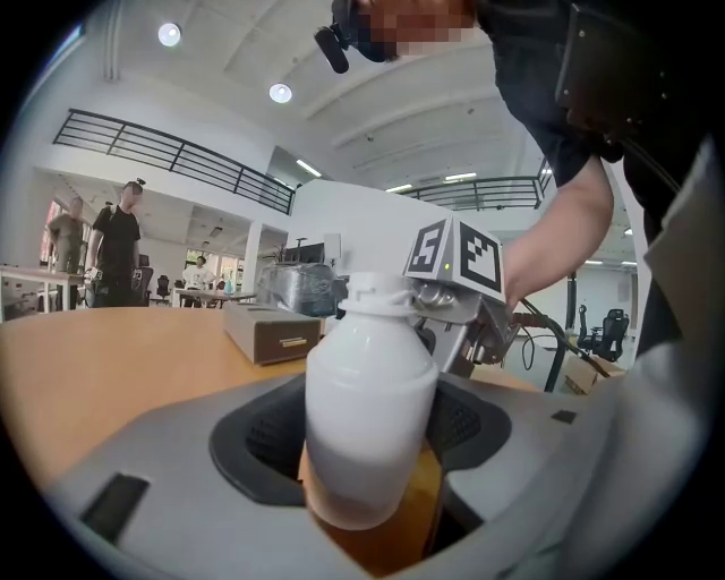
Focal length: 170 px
I want to know how far the spot at 441,299 is from the camera. (in metres) Answer in a sentence. Answer: The camera's distance to the spot at 441,299 comes out to 0.17 m.
Say the depth of the spot at 347,165. (in metres) Answer in a sentence. Answer: The spot at 347,165 lies at roughly 7.08 m from the camera.
From the camera, how far is the spot at 356,134 (metres)? Answer in a sentence. Answer: The picture puts the spot at 356,134 at a depth of 5.30 m.
Depth to the spot at 297,295, please. (in metres) Answer in a sentence. Answer: Seen from the camera, the spot at 297,295 lies at a depth of 1.48 m.
